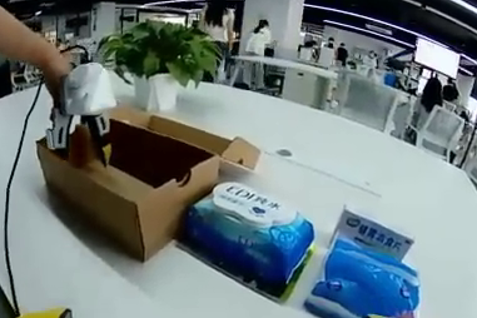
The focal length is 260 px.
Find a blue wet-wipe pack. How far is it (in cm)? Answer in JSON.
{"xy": [248, 233], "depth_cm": 29.0}
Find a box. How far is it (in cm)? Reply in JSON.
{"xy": [139, 185], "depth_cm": 44.5}
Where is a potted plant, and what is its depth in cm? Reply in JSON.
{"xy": [164, 56], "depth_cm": 69.2}
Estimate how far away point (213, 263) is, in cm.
31.8
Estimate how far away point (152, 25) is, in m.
0.617
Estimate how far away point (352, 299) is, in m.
0.238
